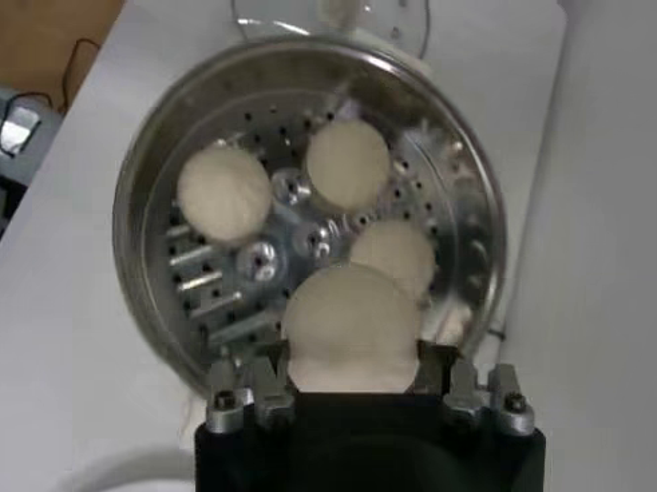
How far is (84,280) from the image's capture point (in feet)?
1.56

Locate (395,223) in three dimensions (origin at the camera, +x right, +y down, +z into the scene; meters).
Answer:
(0.056, -0.018, 0.368)

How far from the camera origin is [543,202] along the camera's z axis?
605mm

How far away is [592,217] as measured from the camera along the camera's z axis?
50.4 centimetres

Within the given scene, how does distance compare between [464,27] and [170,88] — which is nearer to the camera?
[170,88]

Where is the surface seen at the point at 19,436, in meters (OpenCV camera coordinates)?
(-0.309, 0.191, 0.437)

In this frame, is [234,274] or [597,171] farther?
[597,171]

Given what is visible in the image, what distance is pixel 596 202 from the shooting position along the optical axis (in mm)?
509

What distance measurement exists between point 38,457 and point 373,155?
44.2 centimetres

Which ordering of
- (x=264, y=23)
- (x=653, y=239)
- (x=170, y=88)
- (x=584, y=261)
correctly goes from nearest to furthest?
(x=170, y=88)
(x=653, y=239)
(x=584, y=261)
(x=264, y=23)

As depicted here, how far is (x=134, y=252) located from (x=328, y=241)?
0.515 feet

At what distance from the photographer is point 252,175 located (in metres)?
0.35

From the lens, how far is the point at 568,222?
54.2cm

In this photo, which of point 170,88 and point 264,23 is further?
point 264,23

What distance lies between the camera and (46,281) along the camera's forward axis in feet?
1.53

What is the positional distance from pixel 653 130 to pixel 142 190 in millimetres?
516

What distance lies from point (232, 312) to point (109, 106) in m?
0.32

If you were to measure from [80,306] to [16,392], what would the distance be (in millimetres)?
101

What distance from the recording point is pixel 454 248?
0.39m

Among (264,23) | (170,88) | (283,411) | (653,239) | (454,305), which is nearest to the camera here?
(283,411)

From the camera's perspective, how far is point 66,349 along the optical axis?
46.0cm

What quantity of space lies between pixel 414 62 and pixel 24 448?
645mm

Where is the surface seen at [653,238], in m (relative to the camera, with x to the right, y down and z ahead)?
(0.314, -0.007, 0.416)
